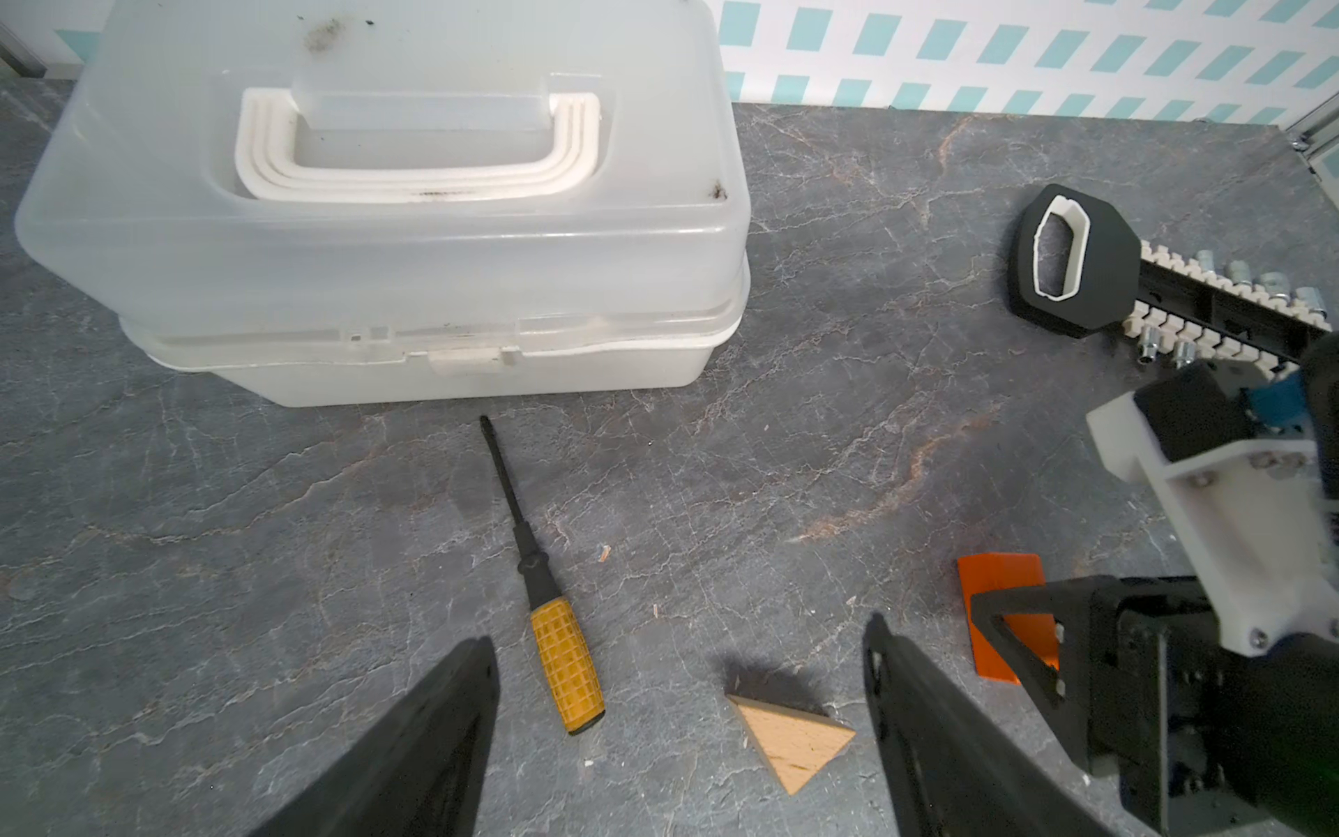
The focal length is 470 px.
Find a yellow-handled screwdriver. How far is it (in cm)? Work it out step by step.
Position in the image: (565, 655)
Opposite edges: (485, 416), (589, 728)
Size in the image = √((589 − 485)² + (728 − 416)²) = 329 px
Actual size ≈ 16.2 cm
Distance from the camera = focal length × actual size ÷ size in the image = 470 × 16.2 ÷ 329 = 23.1 cm
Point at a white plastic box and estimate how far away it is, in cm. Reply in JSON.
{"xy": [457, 216], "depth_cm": 16.7}
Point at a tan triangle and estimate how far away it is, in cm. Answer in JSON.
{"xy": [797, 739], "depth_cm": 21.2}
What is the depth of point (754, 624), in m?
0.255
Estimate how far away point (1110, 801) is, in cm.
24.6
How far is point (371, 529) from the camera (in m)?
0.248
